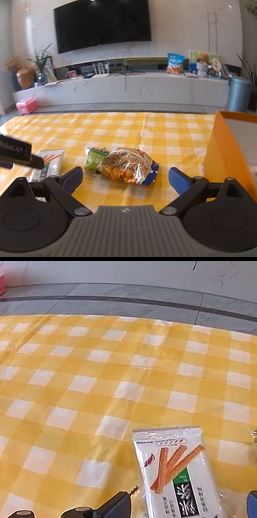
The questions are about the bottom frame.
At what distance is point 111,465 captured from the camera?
243 mm

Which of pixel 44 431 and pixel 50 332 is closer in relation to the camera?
pixel 44 431

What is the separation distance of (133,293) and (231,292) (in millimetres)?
541

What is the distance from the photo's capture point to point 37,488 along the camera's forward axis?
232 mm

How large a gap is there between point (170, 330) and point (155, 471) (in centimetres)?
25.7

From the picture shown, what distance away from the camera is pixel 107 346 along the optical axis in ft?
1.260

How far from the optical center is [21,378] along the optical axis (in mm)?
349

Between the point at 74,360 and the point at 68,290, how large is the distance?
137.6 centimetres

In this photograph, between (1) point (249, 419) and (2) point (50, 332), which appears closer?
(1) point (249, 419)

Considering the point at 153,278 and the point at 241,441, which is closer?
the point at 241,441

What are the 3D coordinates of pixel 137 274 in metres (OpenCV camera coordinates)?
(0.025, -0.677, 1.495)

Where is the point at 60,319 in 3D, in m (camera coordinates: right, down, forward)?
(-0.123, -0.123, 0.458)

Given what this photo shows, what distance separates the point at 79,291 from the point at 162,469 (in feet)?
5.042

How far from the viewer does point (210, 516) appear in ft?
0.565

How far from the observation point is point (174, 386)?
0.314 metres

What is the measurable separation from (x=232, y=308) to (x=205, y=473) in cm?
131.5

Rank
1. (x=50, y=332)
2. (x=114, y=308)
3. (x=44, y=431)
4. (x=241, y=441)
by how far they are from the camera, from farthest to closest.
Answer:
(x=114, y=308)
(x=50, y=332)
(x=44, y=431)
(x=241, y=441)

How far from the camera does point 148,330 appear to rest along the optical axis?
1.344ft

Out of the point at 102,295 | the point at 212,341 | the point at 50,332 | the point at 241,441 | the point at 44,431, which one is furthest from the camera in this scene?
the point at 102,295

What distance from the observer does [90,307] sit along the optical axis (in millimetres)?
1378

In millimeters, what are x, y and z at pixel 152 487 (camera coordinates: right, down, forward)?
(17, 73, 193)

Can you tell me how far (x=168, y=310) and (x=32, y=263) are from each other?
3.386 feet

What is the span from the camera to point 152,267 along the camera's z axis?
4.705 feet
